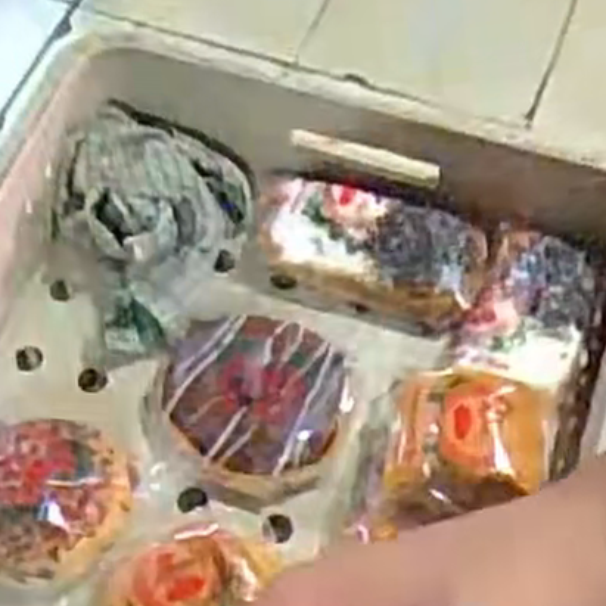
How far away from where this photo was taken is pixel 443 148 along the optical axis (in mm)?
750

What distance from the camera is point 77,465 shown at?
640mm

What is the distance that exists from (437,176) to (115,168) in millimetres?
215

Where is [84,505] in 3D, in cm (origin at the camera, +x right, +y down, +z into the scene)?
(-12.5, 11.5, 62.9)

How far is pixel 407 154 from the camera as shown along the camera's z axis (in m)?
0.76

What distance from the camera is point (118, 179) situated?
2.486ft

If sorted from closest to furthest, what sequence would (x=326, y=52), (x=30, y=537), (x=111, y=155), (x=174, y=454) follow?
(x=30, y=537) → (x=174, y=454) → (x=111, y=155) → (x=326, y=52)

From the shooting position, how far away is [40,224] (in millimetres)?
741

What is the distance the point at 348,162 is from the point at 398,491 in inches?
10.10

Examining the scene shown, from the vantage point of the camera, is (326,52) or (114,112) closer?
(114,112)

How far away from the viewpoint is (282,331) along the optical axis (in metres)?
0.71

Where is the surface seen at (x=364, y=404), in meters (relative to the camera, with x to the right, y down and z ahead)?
(0.041, 0.067, 0.733)

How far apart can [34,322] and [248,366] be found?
15.6 centimetres

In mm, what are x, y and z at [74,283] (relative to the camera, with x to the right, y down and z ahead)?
(-156, -13, 768)

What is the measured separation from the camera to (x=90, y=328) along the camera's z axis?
0.72 meters

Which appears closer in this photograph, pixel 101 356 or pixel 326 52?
pixel 101 356

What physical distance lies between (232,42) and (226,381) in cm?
133.2

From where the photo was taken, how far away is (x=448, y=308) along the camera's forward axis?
2.386ft

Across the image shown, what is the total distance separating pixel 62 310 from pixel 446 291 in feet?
0.84

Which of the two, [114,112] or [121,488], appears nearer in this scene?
[121,488]

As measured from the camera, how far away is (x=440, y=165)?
2.491 feet

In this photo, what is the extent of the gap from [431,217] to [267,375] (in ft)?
0.53

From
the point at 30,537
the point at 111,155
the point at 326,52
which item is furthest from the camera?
the point at 326,52
